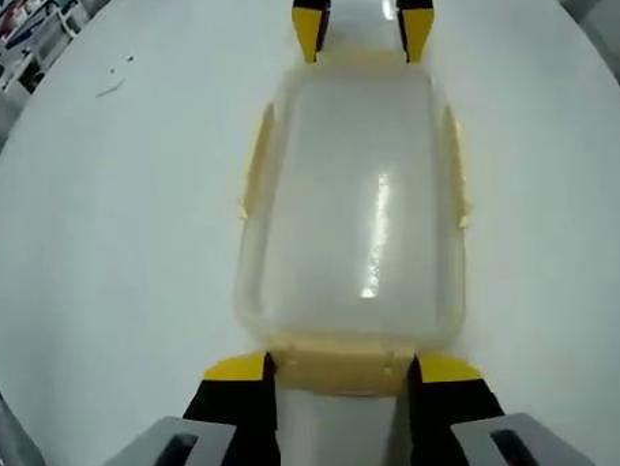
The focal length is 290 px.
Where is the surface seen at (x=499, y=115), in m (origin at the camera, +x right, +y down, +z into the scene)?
(0.128, -0.080, 0.154)

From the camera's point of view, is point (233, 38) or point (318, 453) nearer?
point (318, 453)

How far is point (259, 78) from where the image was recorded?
206 mm

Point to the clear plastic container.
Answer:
(357, 205)

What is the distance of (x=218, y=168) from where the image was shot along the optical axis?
0.602 ft

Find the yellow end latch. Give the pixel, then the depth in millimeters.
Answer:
(338, 365), 119 millimeters

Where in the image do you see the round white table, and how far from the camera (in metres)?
(105, 233), 0.192 metres

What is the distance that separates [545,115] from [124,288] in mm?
330

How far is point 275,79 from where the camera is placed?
20.1 centimetres

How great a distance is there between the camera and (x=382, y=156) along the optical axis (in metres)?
0.160

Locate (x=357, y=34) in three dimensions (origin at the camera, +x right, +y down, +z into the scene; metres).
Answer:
(0.037, -0.171, 0.205)

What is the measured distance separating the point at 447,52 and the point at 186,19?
13.38 inches

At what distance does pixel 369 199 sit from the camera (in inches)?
6.05

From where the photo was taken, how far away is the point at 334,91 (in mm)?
182

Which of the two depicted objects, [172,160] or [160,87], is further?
[160,87]

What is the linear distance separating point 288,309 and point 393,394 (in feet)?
0.220

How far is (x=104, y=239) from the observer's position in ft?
0.624

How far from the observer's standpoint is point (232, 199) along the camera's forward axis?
0.567 ft

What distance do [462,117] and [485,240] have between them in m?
0.084
